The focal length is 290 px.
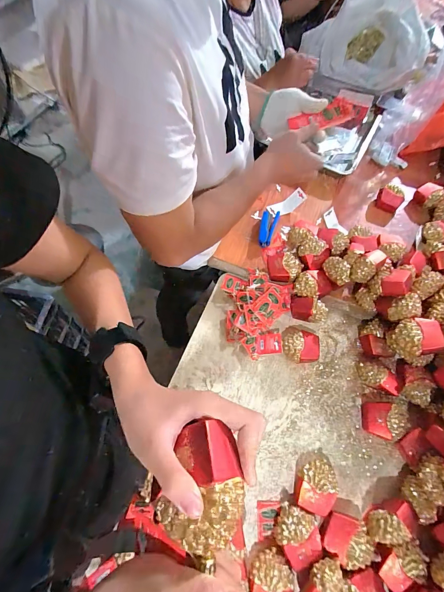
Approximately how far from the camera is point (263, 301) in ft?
2.21

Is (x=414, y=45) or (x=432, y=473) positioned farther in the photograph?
(x=414, y=45)

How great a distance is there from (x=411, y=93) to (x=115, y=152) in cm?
97.0

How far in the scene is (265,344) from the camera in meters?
0.64

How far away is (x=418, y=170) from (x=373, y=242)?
18.55 inches

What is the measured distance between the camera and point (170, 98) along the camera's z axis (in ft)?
0.97

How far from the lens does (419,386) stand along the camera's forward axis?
57.7 centimetres

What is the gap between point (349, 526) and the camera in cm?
49.2

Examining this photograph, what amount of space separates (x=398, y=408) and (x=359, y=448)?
11.4 cm

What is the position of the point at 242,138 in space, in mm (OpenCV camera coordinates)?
(37, -270, 500)

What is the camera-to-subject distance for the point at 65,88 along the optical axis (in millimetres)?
313

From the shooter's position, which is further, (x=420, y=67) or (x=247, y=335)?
(x=420, y=67)

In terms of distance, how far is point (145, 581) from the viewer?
0.20m

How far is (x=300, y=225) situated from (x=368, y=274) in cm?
22.7

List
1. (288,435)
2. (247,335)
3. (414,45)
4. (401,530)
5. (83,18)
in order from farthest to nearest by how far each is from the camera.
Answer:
(414,45) > (247,335) > (288,435) > (401,530) > (83,18)

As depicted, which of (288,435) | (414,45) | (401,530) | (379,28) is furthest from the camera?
(379,28)

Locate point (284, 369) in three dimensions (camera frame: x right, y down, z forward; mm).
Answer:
(140, 163, 639)

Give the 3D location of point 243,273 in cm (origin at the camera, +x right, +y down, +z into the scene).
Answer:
(5.6, -5.6, 72.6)

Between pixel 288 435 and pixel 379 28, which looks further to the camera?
pixel 379 28

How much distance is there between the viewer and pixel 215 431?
8.84 inches

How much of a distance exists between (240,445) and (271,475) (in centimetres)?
41.2

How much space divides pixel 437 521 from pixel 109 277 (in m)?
0.66

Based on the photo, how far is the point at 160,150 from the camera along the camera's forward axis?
321 mm
